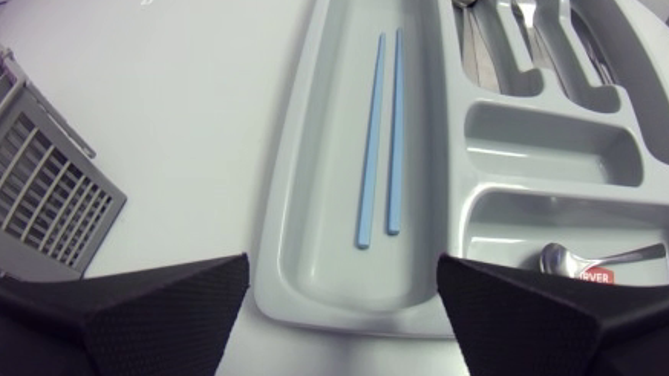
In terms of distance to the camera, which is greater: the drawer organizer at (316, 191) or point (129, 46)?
Point (129, 46)
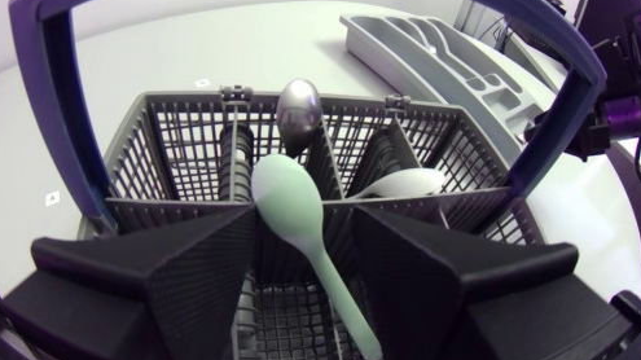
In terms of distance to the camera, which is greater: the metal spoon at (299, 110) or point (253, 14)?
Point (253, 14)
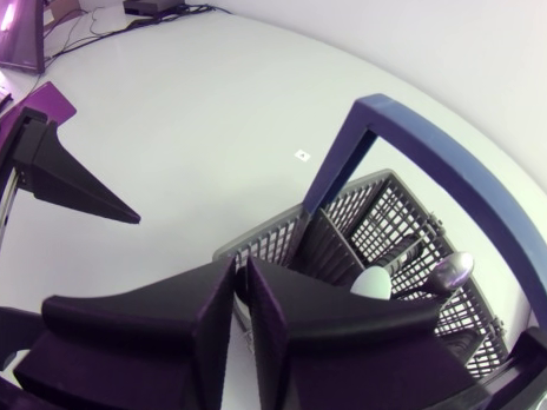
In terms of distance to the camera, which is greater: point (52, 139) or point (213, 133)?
Point (213, 133)
